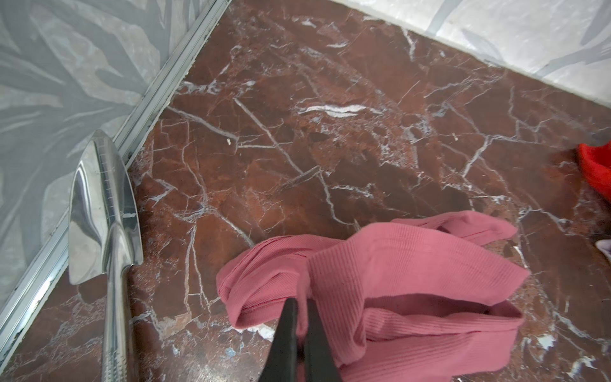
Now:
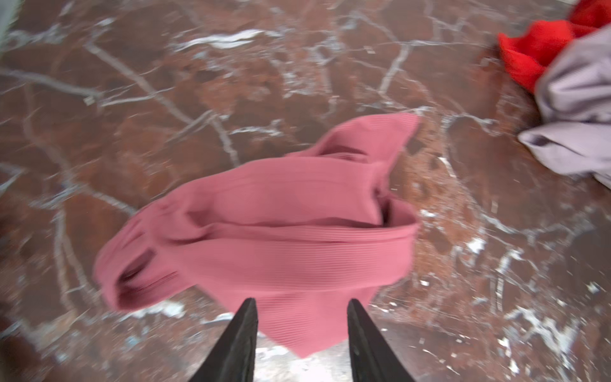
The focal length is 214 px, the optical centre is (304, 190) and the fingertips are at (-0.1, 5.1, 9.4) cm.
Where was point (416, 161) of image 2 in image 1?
[491, 245]
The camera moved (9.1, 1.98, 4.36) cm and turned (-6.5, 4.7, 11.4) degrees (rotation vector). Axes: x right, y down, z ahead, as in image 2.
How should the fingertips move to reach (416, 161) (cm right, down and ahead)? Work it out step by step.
In image 1: (491, 245)
Lens distortion: small
Without the rotation = (491, 245) rotated by (6.5, -4.7, -11.4) degrees = (464, 184)
Parallax in x = 464 - 416 = 48 px
Pixels from centre = 464 - 304 = 160 px
Depth = (focal length * move right - pixels from centre * move ahead) / parallax = (214 * 9.1 - 160 * 4.36) / 48 = (1947.4 - 697.6) / 48 = 1249.8 / 48 = 26.0 cm
Right of the camera ~ 13.6 cm
Down from the camera ~ -3.3 cm
Offset = (right, down, depth) - fingertips = (13.6, -3.3, 26.0) - (-0.1, 5.1, 9.4) = (13.7, -8.4, 16.6) cm
Would the fingertips close on that exact spot? no
